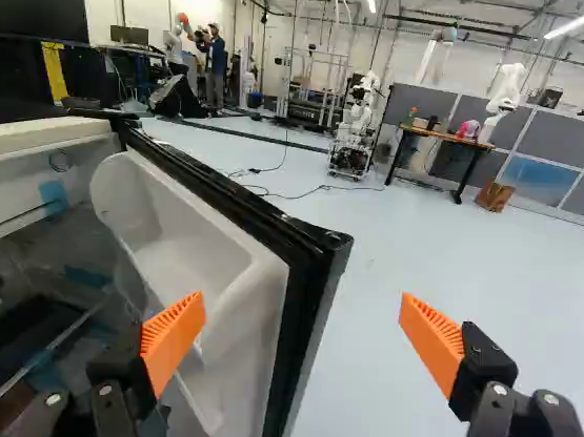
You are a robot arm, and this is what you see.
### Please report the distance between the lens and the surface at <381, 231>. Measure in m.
2.134 m

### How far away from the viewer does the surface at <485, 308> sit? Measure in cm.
143.5 cm

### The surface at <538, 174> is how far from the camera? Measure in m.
3.090 m

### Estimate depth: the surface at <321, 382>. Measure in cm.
88.8 cm

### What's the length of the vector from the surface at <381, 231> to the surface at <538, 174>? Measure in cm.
265.1 cm

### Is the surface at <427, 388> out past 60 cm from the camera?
Yes

